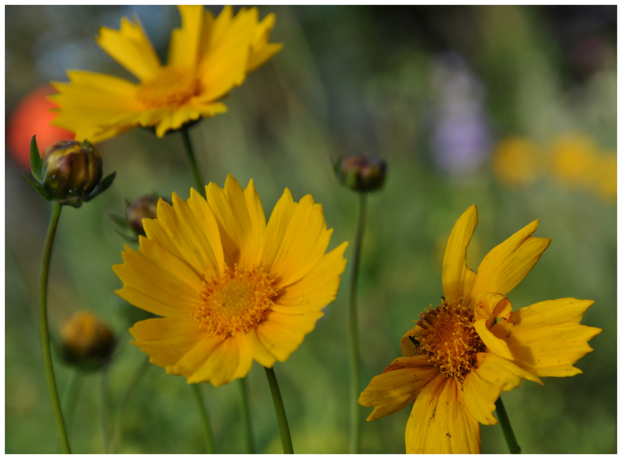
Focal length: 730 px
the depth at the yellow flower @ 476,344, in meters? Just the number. 0.141
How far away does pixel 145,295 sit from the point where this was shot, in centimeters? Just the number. 14.7
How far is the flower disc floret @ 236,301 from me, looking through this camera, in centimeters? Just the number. 15.0
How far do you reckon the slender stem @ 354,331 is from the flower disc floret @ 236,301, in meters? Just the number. 0.029
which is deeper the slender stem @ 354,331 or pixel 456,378 slender stem @ 354,331
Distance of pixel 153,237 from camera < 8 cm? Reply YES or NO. NO
